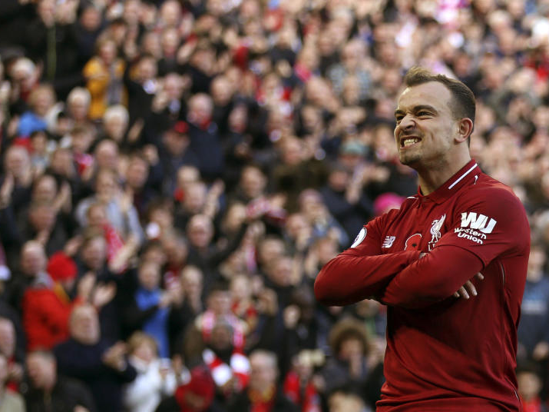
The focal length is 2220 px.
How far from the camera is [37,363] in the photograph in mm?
15279

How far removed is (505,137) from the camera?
26.8 m

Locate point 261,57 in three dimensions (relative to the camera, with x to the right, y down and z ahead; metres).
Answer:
(-0.16, -1.77, 26.46)

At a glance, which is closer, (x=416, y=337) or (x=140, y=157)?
(x=416, y=337)

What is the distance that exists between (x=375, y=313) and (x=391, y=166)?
4.47 meters

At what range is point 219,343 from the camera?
17210 millimetres

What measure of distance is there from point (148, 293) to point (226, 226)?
3.25 m

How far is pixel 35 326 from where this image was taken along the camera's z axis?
1634 cm

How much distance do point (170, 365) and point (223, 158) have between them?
6.85 metres

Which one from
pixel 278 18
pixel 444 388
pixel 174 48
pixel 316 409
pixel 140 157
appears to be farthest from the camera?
pixel 278 18

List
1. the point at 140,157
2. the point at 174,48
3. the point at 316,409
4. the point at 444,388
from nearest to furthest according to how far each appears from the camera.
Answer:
the point at 444,388, the point at 316,409, the point at 140,157, the point at 174,48

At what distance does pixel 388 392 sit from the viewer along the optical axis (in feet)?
24.4

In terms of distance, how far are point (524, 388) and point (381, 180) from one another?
182 inches

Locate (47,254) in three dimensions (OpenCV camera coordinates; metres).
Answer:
(-1.80, 0.38, 17.71)

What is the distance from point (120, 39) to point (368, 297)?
15919 millimetres

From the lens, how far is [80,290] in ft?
56.2

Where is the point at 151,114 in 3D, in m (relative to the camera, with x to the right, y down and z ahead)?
(-1.26, -0.93, 22.77)

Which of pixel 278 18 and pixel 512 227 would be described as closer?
pixel 512 227

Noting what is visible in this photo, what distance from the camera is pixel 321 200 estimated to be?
21.9 meters

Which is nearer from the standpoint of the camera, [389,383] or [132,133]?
[389,383]

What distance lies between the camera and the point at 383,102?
26174 millimetres

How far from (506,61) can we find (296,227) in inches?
491

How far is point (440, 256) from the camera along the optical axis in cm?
697
